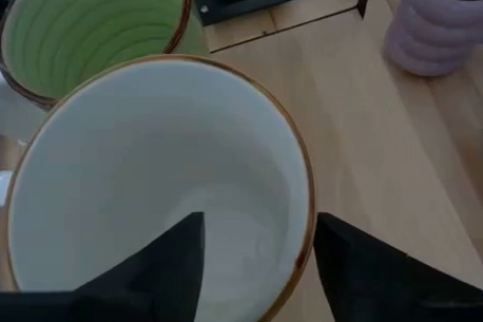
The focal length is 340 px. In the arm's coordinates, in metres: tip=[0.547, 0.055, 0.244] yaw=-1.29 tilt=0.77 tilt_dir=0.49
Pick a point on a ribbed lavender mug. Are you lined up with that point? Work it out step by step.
Ribbed lavender mug: at (450, 7)
Going straight down, the gripper lands at: (296, 287)
Gap right in the picture ≈ 0.150 m
Gap up in the picture ≈ 0.214 m
Picture right, in the arm's axes = (cos(yaw), sin(yaw)) = (cos(-1.29), sin(-1.29)) = (0.277, -0.961)
Picture up, in the arm's axes = (-sin(yaw), cos(yaw)) = (0.961, 0.277)
Move = gap right * picture right + gap up * picture up = 0.150 * (0.277, -0.961) + 0.214 * (0.961, 0.277) = (0.247, -0.085) m
Goal = tip + move = (0.547, 0.055) + (0.247, -0.085) = (0.794, -0.030) m
Distance to move = sqrt(0.247^2 + (-0.085)^2) = 0.261 m
Lined up (within 0.02 m)? 0.261 >= 0.02, so no
